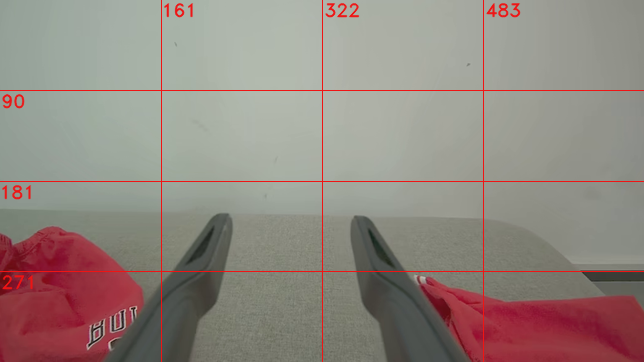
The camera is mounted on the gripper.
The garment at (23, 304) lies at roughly 7.8 inches from the camera.
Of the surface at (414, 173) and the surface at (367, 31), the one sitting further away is the surface at (414, 173).
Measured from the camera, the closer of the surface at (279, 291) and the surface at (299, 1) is the surface at (279, 291).
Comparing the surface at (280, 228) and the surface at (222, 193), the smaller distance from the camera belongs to the surface at (280, 228).
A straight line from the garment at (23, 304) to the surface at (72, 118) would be 24.1 inches long.
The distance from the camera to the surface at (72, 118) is 25.2 inches.
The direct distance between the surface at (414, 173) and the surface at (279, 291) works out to 19.3 inches.
